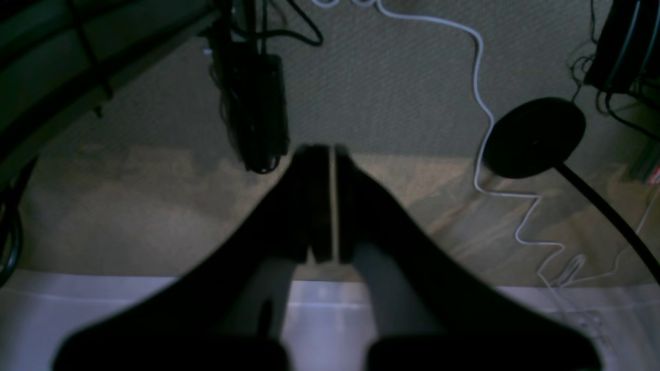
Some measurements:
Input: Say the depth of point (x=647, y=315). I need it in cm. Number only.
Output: 118.2
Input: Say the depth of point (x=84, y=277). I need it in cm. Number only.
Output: 103.1
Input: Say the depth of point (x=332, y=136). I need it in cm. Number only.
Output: 69.4
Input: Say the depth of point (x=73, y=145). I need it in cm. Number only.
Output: 68.0
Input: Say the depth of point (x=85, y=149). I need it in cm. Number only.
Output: 68.7
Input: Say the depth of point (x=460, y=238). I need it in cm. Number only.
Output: 97.2
